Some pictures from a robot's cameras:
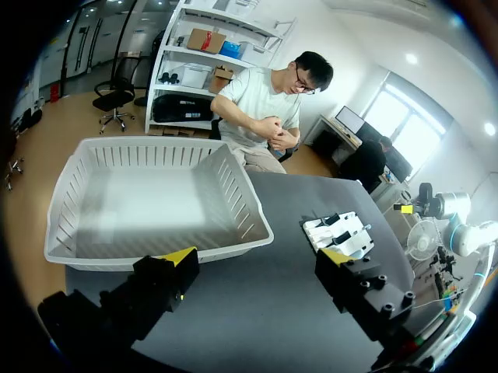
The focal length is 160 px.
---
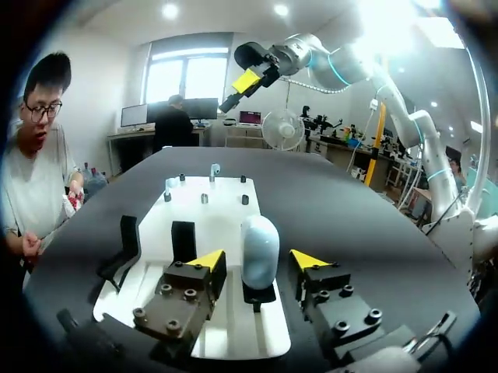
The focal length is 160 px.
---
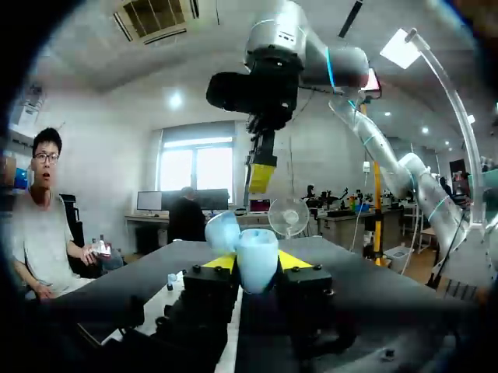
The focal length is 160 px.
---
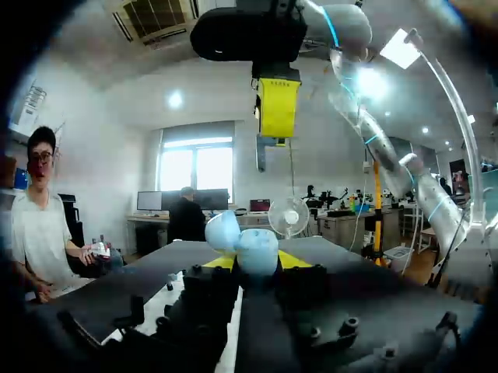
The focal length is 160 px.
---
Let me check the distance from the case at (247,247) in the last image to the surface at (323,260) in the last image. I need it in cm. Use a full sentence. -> The straight-line distance between the case at (247,247) in the last image and the surface at (323,260) in the last image is 39.4 centimeters.
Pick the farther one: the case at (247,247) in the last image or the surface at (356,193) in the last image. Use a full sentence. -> Comparing the surface at (356,193) in the last image and the case at (247,247) in the last image, the more distant object is the surface at (356,193) in the last image.
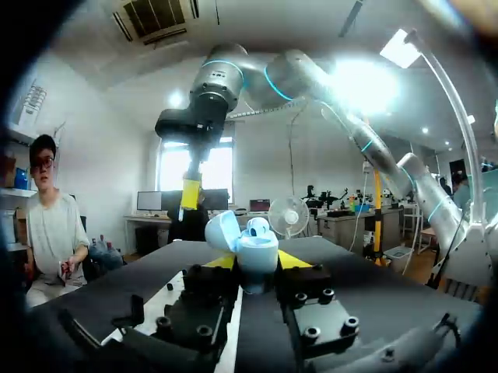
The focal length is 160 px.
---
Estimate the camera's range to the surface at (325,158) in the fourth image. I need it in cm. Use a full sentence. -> Along the camera's viewing axis, the surface at (325,158) in the fourth image is 286.0 centimeters out.
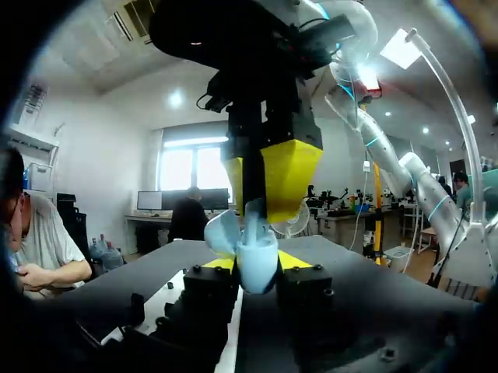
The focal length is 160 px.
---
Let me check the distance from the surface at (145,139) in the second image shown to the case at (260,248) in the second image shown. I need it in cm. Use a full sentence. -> The surface at (145,139) in the second image shown and the case at (260,248) in the second image shown are 293.5 centimeters apart.
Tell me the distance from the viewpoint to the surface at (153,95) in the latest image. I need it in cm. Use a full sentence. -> The z-distance from the camera to the surface at (153,95) in the latest image is 174.5 centimeters.
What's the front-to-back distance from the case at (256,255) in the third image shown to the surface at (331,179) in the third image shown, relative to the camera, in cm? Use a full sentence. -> Compared with the case at (256,255) in the third image shown, the surface at (331,179) in the third image shown is farther from the lens by 271.7 centimeters.
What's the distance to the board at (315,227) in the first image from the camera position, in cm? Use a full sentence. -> The distance from the camera to the board at (315,227) in the first image is 38.8 centimeters.
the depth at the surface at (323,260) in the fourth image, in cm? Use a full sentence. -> The depth of the surface at (323,260) in the fourth image is 40.3 centimeters.
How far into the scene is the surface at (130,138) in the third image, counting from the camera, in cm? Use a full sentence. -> The distance from the camera to the surface at (130,138) in the third image is 222.5 centimeters.
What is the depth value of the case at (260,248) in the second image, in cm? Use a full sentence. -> The distance from the camera to the case at (260,248) in the second image comes out to 9.0 centimeters.
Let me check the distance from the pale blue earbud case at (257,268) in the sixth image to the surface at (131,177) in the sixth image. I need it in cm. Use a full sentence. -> The distance from the pale blue earbud case at (257,268) in the sixth image to the surface at (131,177) in the sixth image is 320.8 centimeters.
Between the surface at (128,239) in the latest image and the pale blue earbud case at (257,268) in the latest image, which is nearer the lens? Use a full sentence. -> Between the pale blue earbud case at (257,268) in the latest image and the surface at (128,239) in the latest image, the one more in the foreground is the pale blue earbud case at (257,268) in the latest image.
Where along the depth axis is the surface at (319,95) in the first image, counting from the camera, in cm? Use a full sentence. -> The surface at (319,95) in the first image lies at roughly 231.0 centimeters from the camera.
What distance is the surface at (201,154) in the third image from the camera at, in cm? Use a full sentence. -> The surface at (201,154) in the third image appears at a camera distance of 300.9 centimeters.
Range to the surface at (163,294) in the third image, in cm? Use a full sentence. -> From the look of it, the surface at (163,294) in the third image is 22.0 centimeters from the camera.
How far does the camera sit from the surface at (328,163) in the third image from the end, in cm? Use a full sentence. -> From the look of it, the surface at (328,163) in the third image from the end is 285.2 centimeters from the camera.
